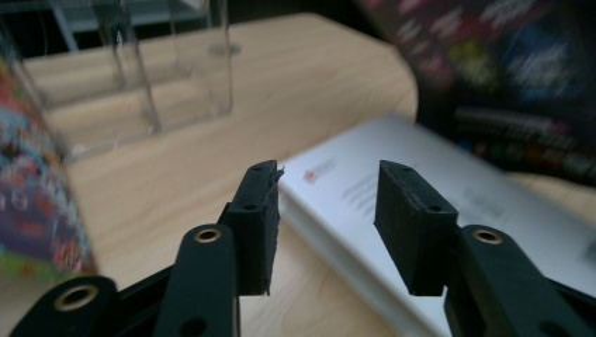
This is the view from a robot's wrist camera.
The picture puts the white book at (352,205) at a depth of 198 millimeters.
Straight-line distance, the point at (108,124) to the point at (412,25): 289 millimeters.
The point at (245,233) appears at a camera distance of 70 millimeters.
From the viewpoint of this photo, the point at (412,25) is 228 millimeters away.
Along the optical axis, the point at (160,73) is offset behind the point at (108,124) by 90 millimeters.
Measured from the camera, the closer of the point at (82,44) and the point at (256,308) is the point at (256,308).
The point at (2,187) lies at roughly 165 millimeters from the camera.
